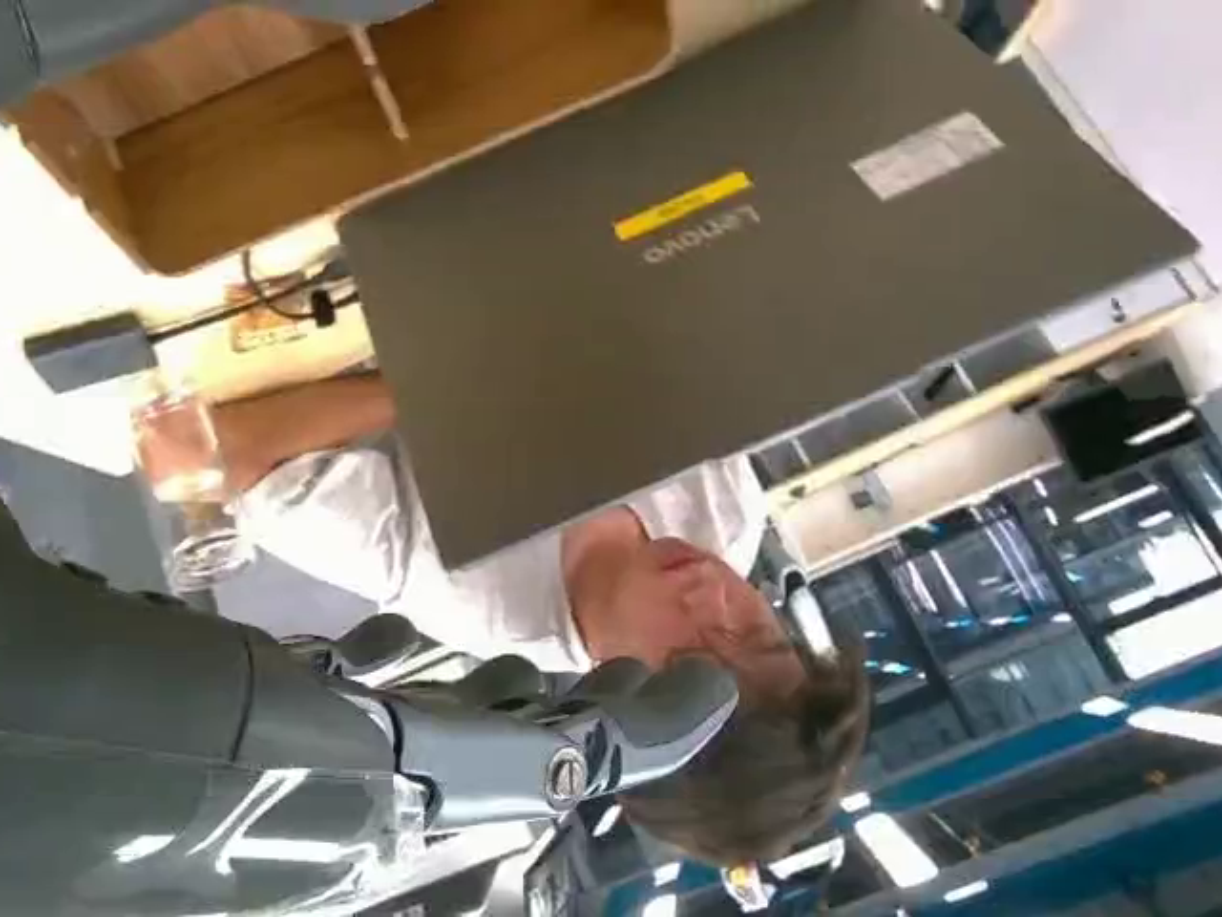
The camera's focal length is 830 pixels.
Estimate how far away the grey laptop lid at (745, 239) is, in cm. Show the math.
Real span ≈ 35.4 cm
Edge pixels: (397, 390), (1053, 106)
Span in the image = √((1053 - 397)² + (390 - 106)²) = 715 px
Distance = focal length × real span / span in the image = 830 × 35.4 / 715 = 41.1 cm
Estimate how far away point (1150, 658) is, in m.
4.338
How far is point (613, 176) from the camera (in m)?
0.454
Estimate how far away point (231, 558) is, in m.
0.603
